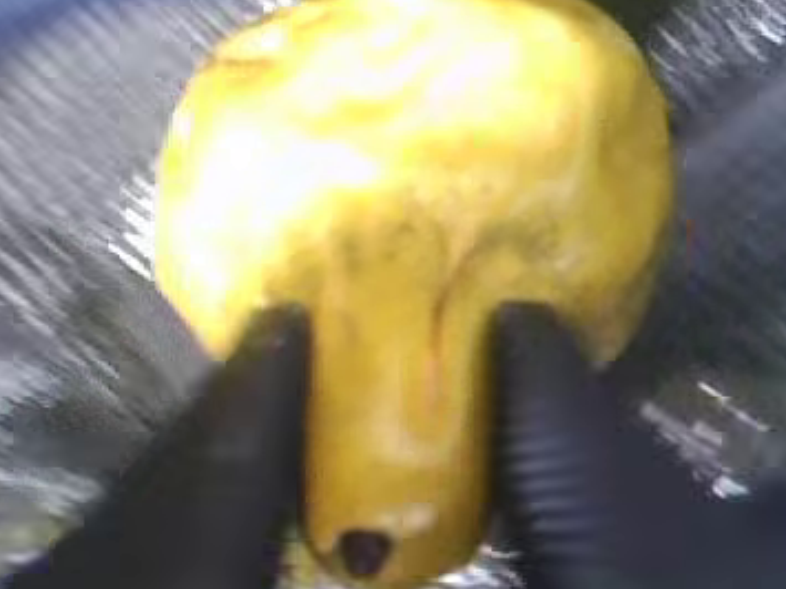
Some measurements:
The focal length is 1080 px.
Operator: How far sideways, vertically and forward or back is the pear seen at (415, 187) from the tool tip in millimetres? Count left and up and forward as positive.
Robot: [-2, 22, 1]
